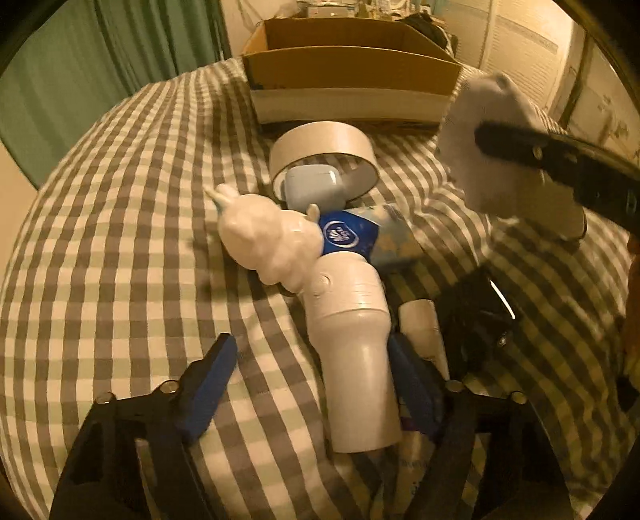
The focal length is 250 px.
the depth at the white bottle @ (356, 352)?
A. 27 in B. 4 in C. 7 in D. 14 in
B
How far does the camera sit from the surface at (212, 105)?
A. 4 in B. 8 in
B
Compute the depth of the surface at (338, 328) in camera coordinates.
A. 2 in B. 4 in
B
Which is closer to the camera if you compare the surface at (270, 366) and the surface at (402, 158)?
A. the surface at (270, 366) B. the surface at (402, 158)
A
